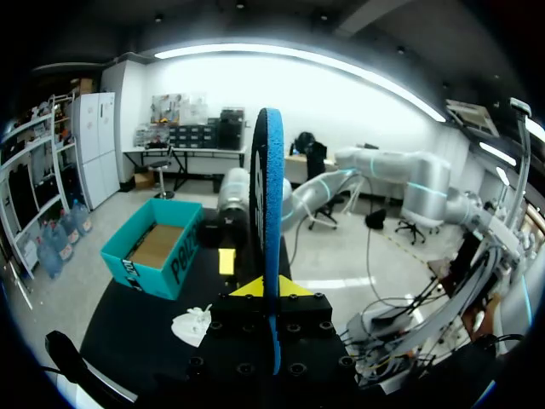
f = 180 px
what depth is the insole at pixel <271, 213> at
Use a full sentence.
The camera is separated from the insole at pixel <271, 213> by 0.076 m.
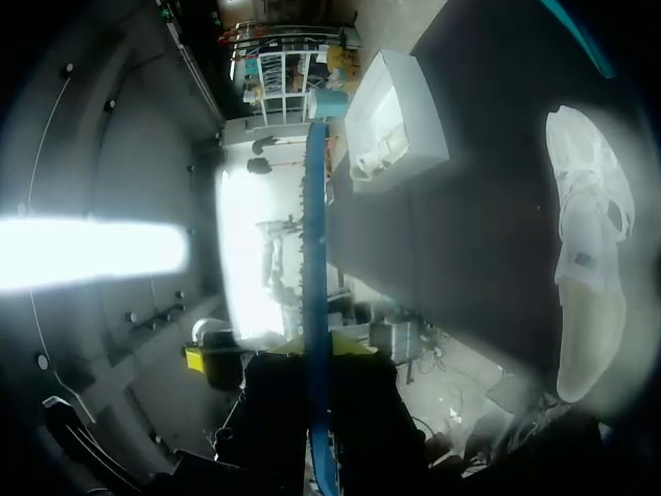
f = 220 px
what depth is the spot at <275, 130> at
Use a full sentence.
The camera is separated from the spot at <275, 130> by 4.511 m.
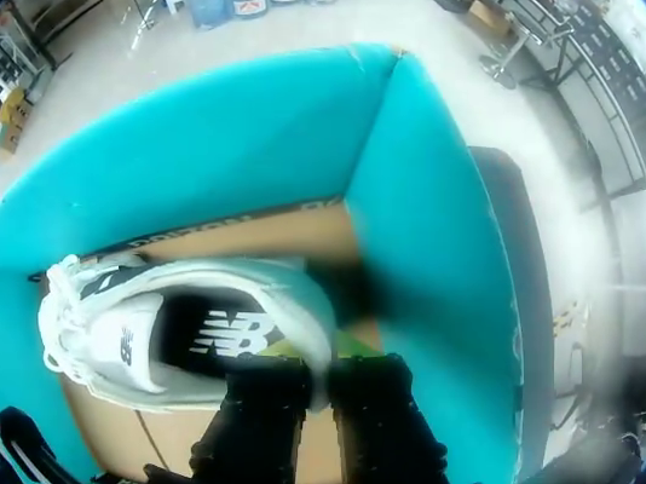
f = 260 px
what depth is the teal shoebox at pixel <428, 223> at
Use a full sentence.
The camera is separated from the teal shoebox at pixel <428, 223> by 0.105 m.
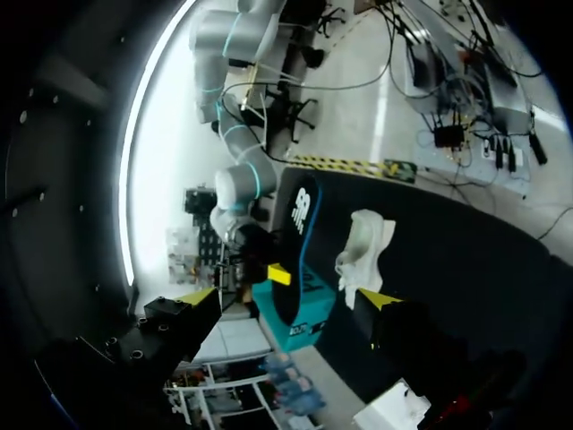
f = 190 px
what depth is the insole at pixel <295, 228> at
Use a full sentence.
The camera is separated from the insole at pixel <295, 228> by 0.274 m.
